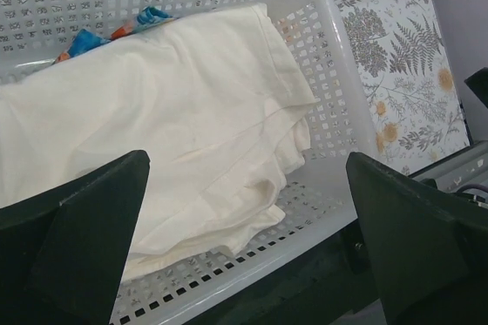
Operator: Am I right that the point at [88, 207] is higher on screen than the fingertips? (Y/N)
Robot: N
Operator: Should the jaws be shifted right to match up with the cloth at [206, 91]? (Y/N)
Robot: N
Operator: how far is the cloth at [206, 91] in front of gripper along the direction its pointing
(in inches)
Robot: 6.0 inches
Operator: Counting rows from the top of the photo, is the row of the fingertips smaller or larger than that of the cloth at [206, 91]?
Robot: larger
